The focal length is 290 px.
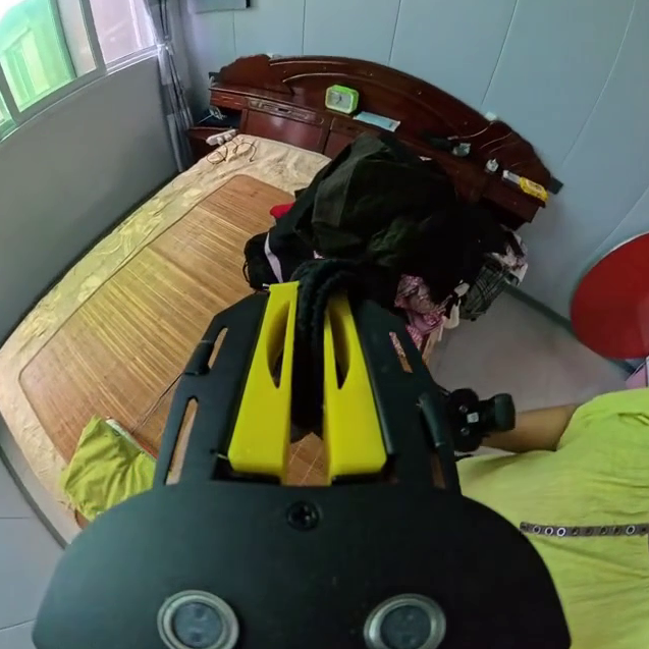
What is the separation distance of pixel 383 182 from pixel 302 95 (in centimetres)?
156.6

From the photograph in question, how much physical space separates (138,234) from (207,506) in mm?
1930

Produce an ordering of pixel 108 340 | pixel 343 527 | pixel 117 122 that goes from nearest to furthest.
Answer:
pixel 343 527 < pixel 108 340 < pixel 117 122

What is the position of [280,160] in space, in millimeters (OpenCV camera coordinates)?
(-333, -1291, 2012)

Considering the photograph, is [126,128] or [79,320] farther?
[126,128]

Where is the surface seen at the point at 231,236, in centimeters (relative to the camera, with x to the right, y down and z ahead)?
(-55.6, -52.2, 161.1)

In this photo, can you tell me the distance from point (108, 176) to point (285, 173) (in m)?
1.61

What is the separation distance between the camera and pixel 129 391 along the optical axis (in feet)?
3.62

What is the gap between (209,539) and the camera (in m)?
0.04

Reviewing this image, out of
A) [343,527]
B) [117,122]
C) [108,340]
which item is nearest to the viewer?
[343,527]

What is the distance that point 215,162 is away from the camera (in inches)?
76.56

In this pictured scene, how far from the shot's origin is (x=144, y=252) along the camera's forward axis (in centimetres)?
144.9

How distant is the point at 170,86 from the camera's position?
1.83m

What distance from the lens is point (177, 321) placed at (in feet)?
4.29

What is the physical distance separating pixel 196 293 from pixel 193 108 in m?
2.33

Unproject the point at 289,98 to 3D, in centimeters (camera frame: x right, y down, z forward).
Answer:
(-26.4, -190.0, 193.7)

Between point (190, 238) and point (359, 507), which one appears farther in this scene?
point (190, 238)

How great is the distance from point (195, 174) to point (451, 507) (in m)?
2.34

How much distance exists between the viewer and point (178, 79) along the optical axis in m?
1.86

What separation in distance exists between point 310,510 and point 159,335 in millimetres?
1440

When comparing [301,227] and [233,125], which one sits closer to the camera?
[301,227]

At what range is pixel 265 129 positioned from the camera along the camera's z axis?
6.867ft

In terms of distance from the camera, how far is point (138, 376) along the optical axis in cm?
114.2
